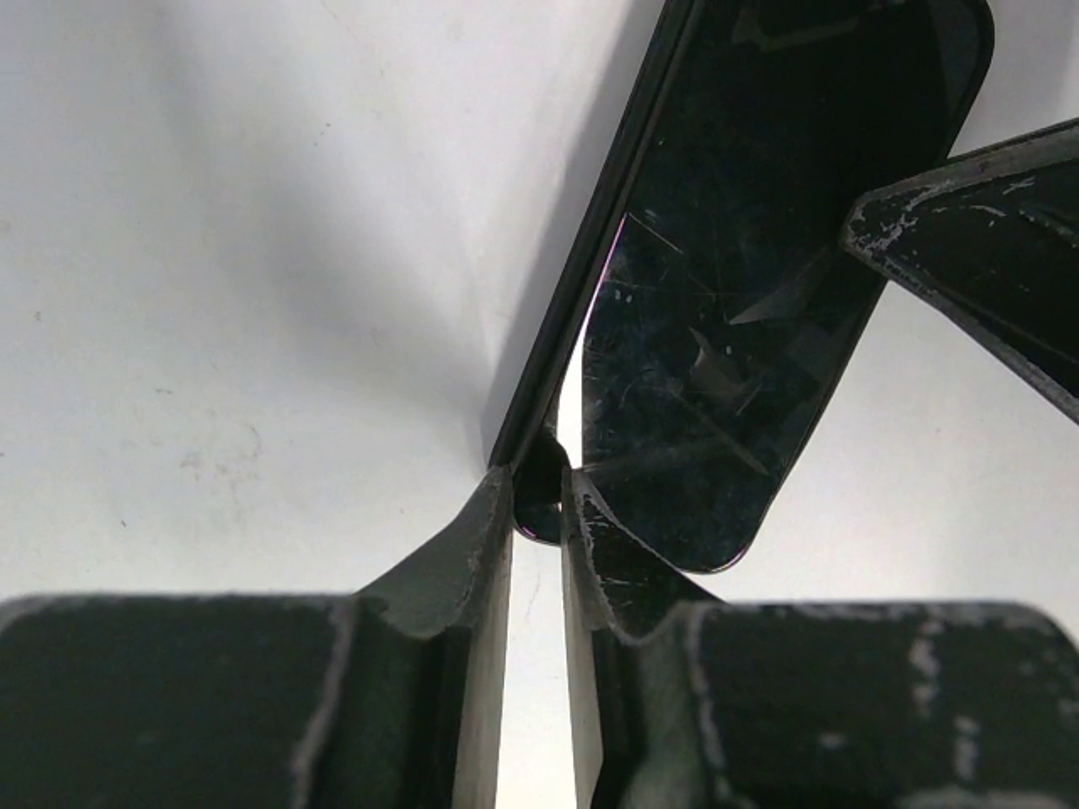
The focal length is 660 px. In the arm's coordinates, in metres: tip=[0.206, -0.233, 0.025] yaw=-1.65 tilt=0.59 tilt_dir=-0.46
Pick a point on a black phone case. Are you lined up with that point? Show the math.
Black phone case: pixel (590, 236)
Spot straight below the gripper: (518, 454)
Gap right in the image ~ 0.019 m
Gap up in the image ~ 0.053 m
Image right, in the arm's axes = (cos(yaw), sin(yaw)) = (cos(-1.65), sin(-1.65)) = (-0.079, -0.997)
Image up, in the arm's axes = (-sin(yaw), cos(yaw)) = (0.997, -0.079)
Move = gap right * image right + gap up * image up = 0.019 * (-0.079, -0.997) + 0.053 * (0.997, -0.079) = (0.051, -0.023) m
New position = tip + move = (0.206, -0.233) + (0.051, -0.023) = (0.257, -0.256) m
Distance to move = sqrt(0.051**2 + (-0.023)**2) = 0.056 m
Lined up (within 0.02 m)? 0.056 >= 0.02, so no
